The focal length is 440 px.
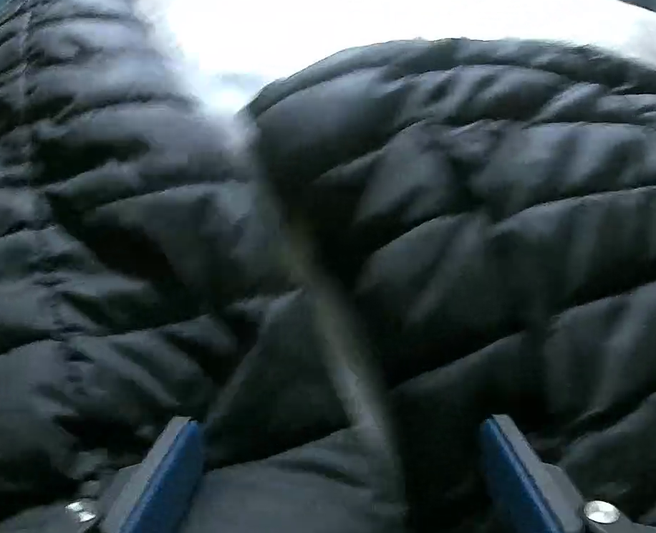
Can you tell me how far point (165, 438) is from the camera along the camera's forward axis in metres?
0.086

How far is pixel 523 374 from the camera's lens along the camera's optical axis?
0.343 ft

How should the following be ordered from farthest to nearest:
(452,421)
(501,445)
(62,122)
(62,122)
(452,421)
(501,445)

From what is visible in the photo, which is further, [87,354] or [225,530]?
[87,354]

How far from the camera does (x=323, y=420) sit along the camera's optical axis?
0.363 ft

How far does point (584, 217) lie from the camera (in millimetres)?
128

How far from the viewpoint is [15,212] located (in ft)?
0.433

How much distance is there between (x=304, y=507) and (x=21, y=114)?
7.72 inches

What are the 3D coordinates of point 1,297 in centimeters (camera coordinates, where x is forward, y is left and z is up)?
(11.1, 10.3, -0.7)

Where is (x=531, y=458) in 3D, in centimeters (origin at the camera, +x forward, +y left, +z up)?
(7.5, -4.1, -3.8)

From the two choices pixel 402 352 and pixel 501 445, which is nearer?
pixel 501 445

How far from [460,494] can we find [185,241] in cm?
10.8

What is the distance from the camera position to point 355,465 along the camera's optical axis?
0.103 metres

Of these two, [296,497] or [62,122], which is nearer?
[296,497]

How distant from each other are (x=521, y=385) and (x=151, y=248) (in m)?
0.115

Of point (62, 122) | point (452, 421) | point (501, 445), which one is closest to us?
point (501, 445)

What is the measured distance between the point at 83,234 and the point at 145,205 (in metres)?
0.025

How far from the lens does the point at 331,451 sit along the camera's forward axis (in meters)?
0.105

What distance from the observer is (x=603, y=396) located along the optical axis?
0.096m

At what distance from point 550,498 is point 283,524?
0.058 m

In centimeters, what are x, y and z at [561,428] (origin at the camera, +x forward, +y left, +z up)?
(9.9, -6.2, -4.2)

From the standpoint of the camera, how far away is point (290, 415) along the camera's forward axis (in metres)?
0.110

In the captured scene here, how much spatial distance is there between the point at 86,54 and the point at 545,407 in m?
0.239
